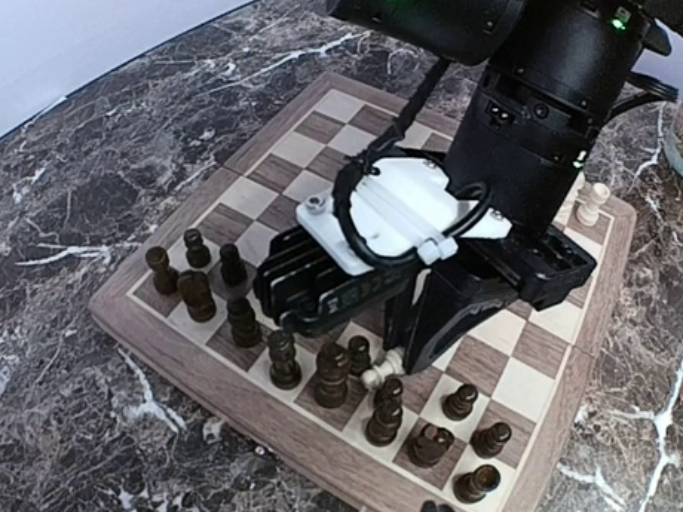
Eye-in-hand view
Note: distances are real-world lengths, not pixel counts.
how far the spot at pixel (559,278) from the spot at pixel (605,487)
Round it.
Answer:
Roughly 0.17m
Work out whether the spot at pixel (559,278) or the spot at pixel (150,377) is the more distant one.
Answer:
The spot at pixel (150,377)
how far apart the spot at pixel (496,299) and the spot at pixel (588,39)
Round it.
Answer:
Roughly 0.12m
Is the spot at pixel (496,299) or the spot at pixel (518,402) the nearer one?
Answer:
The spot at pixel (496,299)
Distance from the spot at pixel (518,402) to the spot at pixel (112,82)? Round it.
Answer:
Roughly 0.48m
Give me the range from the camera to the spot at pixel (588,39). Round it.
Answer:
Roughly 0.16m
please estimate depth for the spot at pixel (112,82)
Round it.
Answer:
Roughly 0.47m
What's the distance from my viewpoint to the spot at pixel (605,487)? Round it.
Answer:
Roughly 0.26m
